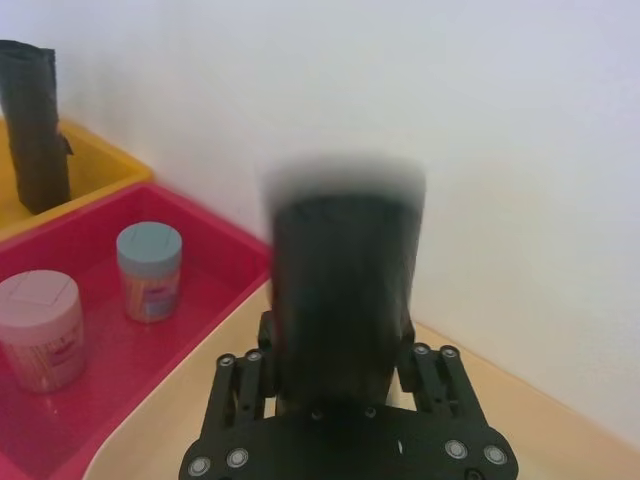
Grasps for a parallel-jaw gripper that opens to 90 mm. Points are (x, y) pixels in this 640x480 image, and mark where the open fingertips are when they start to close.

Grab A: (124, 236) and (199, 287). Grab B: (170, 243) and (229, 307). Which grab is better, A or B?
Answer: A

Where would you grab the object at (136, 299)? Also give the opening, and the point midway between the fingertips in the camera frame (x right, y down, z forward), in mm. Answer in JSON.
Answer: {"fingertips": [[104, 270], [193, 264]], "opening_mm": 71, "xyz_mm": [-146, 24, 334]}

